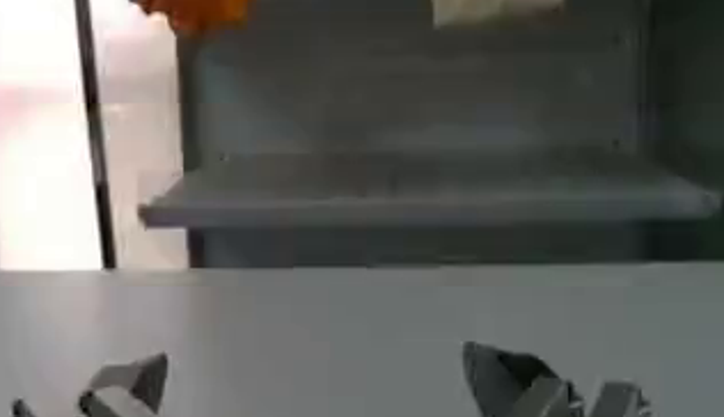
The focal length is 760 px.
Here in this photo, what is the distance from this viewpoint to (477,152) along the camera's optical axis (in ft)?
4.980

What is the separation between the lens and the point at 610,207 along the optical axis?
3.840ft

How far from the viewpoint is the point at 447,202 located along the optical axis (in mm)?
1181

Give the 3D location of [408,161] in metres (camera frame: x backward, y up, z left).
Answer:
(-1.453, 0.089, -0.085)

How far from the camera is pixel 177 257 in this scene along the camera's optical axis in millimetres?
1859

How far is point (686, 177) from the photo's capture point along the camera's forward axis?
1298 millimetres

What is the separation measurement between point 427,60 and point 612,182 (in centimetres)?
44.0

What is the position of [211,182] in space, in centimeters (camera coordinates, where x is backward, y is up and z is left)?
(-137.9, 4.9, 27.8)

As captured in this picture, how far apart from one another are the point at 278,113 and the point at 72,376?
112.4 centimetres

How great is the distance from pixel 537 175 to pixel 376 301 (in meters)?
0.801

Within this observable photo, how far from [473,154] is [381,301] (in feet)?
3.140

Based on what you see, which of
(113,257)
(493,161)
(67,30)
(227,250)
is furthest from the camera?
(67,30)

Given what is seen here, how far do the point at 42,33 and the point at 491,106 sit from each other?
109.6 centimetres

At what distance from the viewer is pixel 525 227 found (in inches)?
59.11

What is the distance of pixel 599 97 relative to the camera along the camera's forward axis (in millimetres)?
1493

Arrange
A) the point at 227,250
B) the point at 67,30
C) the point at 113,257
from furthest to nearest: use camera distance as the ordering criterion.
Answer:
the point at 67,30, the point at 227,250, the point at 113,257

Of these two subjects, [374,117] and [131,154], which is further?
[131,154]

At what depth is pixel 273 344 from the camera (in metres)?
0.503

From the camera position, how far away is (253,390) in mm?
439

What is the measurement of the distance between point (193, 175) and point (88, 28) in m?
0.407

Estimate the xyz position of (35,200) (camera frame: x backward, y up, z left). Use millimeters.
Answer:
(-1891, 21, 842)

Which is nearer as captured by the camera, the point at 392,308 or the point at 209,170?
the point at 392,308

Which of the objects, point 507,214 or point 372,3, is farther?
point 372,3
